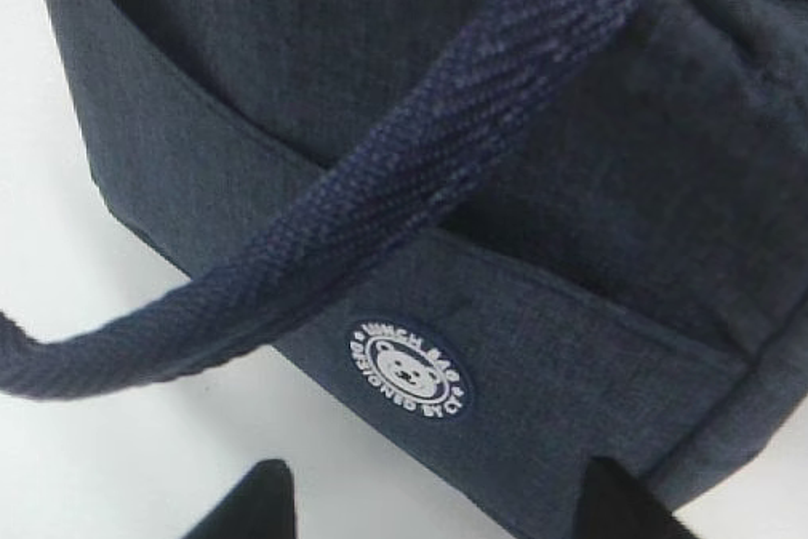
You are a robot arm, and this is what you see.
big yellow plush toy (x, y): no big yellow plush toy in view
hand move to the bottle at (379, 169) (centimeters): bottle not visible
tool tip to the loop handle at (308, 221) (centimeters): 4.9
